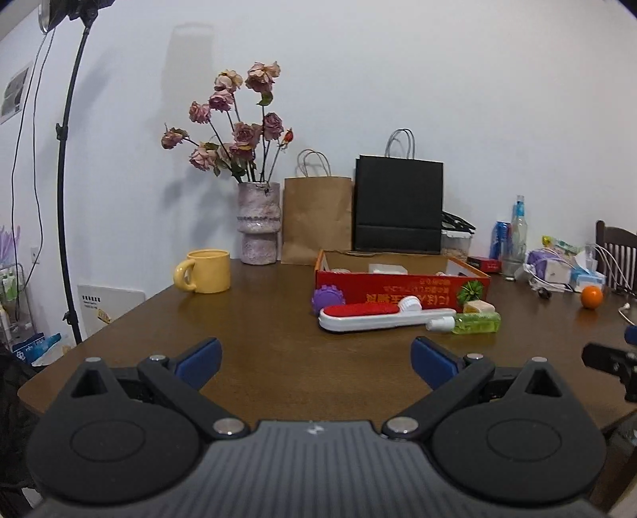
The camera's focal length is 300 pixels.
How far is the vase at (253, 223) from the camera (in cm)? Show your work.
Real size ≈ 12.4 cm
Opposite edges: (238, 223), (280, 223)
Apparent size = 280 − 238 = 42 px
Depth = focal length × real size ÷ apparent size = 300 × 12.4 ÷ 42 = 88.6 cm
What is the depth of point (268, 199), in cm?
82.1
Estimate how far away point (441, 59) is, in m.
0.79
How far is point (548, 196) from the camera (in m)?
0.86
